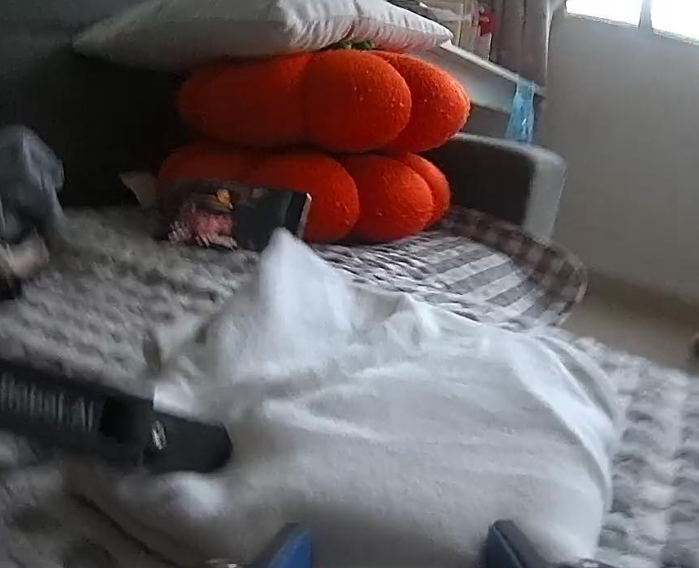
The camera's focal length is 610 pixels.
How far back from the lens is the surface at (323, 105) in centimeters? Answer in JSON.
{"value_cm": 64.6}
How far are the surface at (323, 105) and the surface at (495, 239) from each other in centimeters? Answer in JSON.
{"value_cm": 32.8}
Please tell me the depth of the surface at (695, 87) as seen from the camera. I need it in centimeters. Answer in JSON.
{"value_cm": 190.2}
Can you tell me whether the surface at (21, 530) or the surface at (495, 239) is closer to the camera? Answer in JSON.
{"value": "surface at (21, 530)"}
Estimate, in the real 3D scene, the distance from the surface at (21, 530) to the surface at (695, 87). I need it in centimeters. Answer in JSON.
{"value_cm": 235.4}
